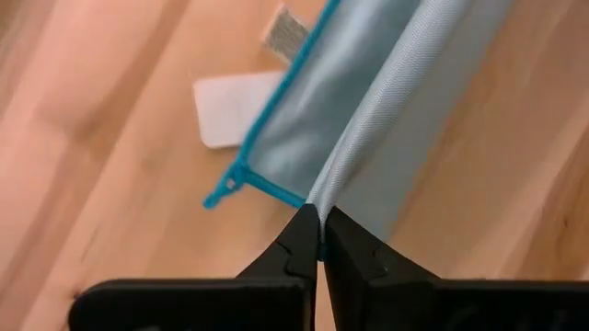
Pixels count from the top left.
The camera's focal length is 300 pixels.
### Does the spot at pixel (384,260) or the spot at pixel (155,28) sit farther from the camera?
spot at pixel (155,28)

### Estimate the distance that separates the spot at pixel (155,28) and the spot at pixel (174,153). [cm] Leave out the unit.
6.4

### Report the depth value at the spot at pixel (174,153). [cm] Leave out the unit.
15.5

### Depth of the spot at pixel (498,96) from the viewer? [cm] Leave out the unit.
15.9

